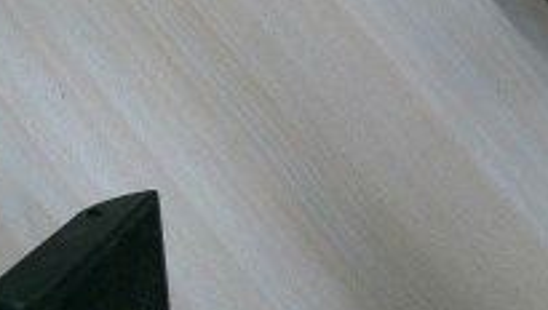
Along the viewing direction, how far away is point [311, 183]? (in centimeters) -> 19.4
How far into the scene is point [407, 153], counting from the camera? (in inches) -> 7.5
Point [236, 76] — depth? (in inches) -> 8.0
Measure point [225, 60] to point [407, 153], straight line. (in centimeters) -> 7.0
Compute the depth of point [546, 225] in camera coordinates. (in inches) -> 7.1
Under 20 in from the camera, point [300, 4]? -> yep
